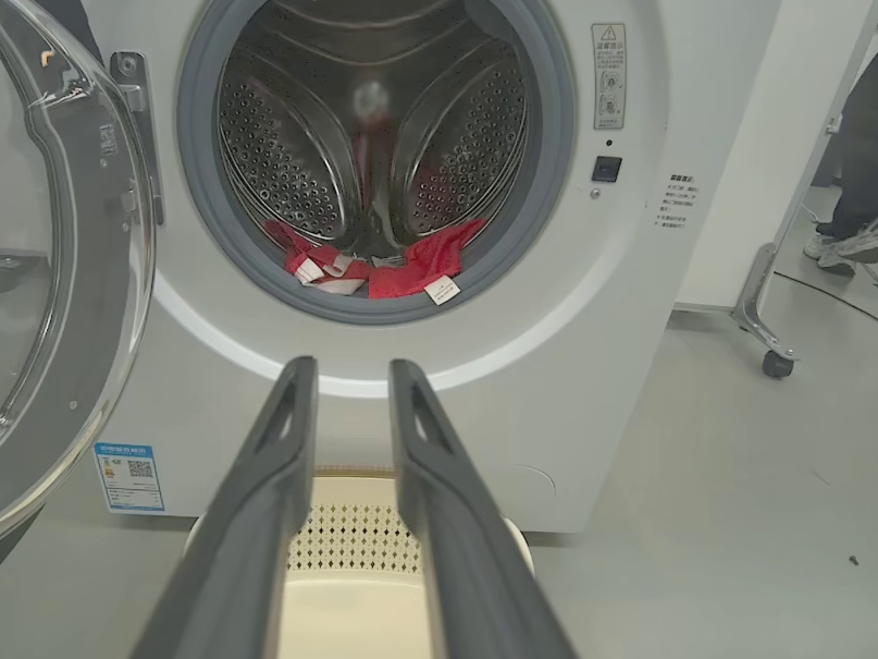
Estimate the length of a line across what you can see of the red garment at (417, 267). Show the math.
Actual size ≈ 10.9 cm
Edge pixels: (369, 291), (468, 242)
Apparent size = √((468 - 369)² + (291 - 242)²) = 110 px
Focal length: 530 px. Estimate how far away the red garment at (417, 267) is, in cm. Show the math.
Distance from the camera = focal length × actual size / apparent size = 530 × 10.9 / 110 = 52.5 cm
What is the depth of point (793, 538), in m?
0.739
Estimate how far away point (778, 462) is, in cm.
87.9
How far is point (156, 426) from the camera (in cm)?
56.8
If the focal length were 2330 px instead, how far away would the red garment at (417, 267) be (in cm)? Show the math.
Distance from the camera = focal length × actual size / apparent size = 2330 × 10.9 / 110 = 230.9 cm
